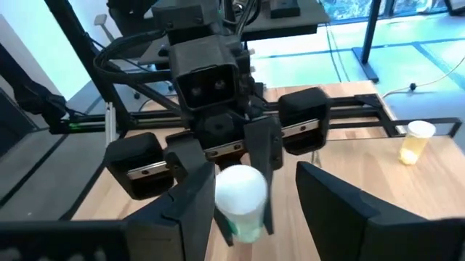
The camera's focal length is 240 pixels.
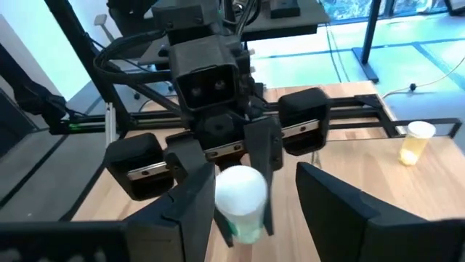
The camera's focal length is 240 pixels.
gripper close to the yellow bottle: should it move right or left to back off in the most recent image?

Left.

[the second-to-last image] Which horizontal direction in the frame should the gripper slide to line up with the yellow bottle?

Right.

